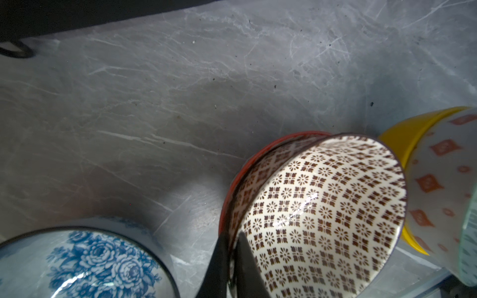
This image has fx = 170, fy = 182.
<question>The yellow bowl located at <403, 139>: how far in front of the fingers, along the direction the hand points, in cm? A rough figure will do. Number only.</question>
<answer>5</answer>
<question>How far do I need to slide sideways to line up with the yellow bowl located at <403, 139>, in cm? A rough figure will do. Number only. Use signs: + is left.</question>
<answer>-13</answer>
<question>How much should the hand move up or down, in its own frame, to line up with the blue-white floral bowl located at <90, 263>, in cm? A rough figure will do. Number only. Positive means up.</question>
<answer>-5</answer>
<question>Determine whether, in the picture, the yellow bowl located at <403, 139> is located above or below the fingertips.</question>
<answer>above</answer>
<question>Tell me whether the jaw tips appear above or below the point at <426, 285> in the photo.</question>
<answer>above</answer>
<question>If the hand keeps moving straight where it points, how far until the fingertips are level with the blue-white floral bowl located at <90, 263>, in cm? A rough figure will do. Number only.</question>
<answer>2</answer>
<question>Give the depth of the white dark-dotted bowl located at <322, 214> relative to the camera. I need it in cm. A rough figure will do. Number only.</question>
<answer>13</answer>
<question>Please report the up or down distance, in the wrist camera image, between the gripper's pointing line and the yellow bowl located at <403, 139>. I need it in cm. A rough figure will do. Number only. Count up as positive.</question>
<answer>3</answer>
